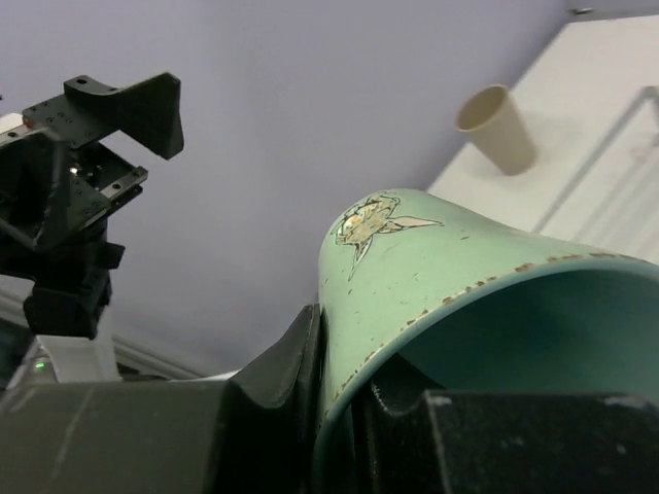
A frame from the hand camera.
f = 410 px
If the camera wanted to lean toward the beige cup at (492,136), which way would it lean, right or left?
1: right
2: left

1

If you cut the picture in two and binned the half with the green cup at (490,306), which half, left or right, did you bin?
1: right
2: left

1

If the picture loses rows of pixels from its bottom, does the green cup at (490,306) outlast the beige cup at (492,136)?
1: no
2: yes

1

